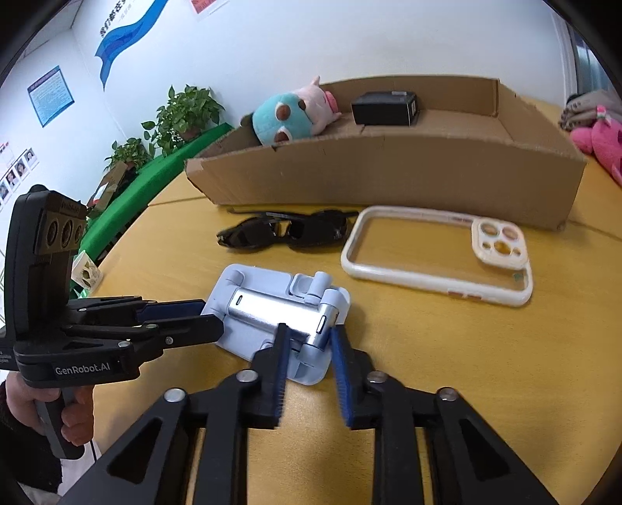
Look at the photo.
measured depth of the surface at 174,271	0.267 m
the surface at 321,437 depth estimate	0.110 m
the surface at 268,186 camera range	0.243 m
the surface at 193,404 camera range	0.064 m
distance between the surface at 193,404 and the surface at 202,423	0.007 m
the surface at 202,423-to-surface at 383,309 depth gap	0.090 m
